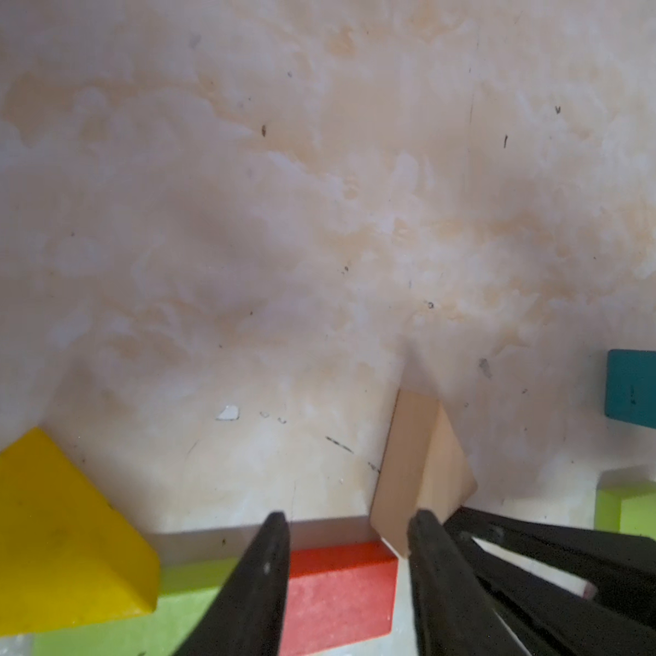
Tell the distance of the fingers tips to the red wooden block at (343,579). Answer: About 6.2 centimeters from the red wooden block at (343,579).
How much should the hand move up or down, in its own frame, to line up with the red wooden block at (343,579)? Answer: In the end effector's frame, the vertical correction needed to align with the red wooden block at (343,579) is 5.8 centimeters down.
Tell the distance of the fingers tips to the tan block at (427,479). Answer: About 5.7 centimeters from the tan block at (427,479).
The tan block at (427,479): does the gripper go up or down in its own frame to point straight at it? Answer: In gripper coordinates, pointing straight at the tan block at (427,479) requires the gripper to move down.
